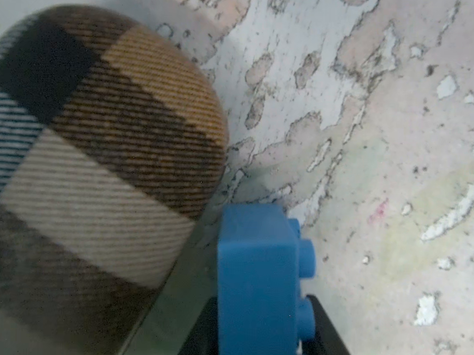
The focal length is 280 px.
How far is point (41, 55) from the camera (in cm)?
6.1
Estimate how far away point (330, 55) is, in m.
0.091
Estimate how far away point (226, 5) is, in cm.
8.6
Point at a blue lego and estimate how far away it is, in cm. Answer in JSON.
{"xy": [266, 316], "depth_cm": 6.9}
